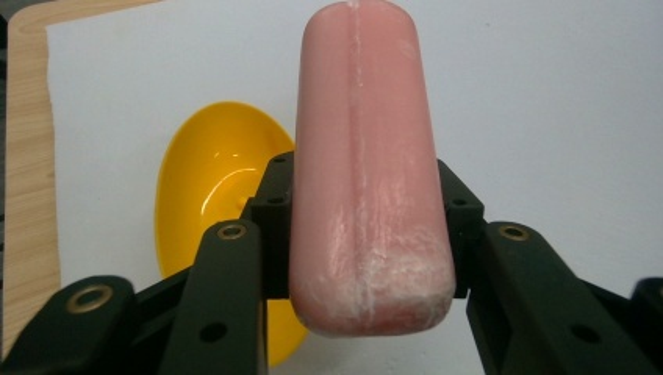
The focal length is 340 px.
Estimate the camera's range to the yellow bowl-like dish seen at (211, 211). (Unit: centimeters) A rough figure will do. 18 centimeters
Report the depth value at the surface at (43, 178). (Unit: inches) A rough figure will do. 9 inches
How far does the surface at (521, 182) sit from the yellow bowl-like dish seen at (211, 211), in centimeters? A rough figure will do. 20 centimeters
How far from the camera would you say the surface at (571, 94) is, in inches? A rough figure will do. 10 inches
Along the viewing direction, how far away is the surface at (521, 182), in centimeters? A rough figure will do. 23 centimeters
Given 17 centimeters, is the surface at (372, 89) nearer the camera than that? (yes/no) yes
